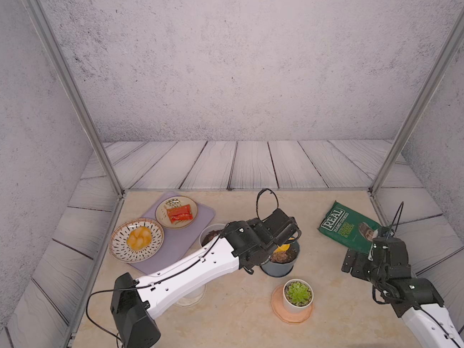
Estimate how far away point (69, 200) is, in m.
0.906
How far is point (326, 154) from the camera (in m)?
1.127
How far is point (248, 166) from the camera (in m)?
1.176
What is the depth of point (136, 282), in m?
0.457
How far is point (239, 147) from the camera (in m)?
1.099
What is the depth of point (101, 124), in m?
1.019
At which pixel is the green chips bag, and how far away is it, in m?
(351, 228), 1.051 m
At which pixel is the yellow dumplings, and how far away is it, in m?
(139, 238), 1.021 m
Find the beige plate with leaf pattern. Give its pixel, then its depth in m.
(163, 219), 1.117 m
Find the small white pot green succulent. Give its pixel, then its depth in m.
(298, 293), 0.799 m
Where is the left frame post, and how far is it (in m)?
(111, 171), 1.164 m
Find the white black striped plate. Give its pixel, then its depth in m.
(120, 249), 1.020 m
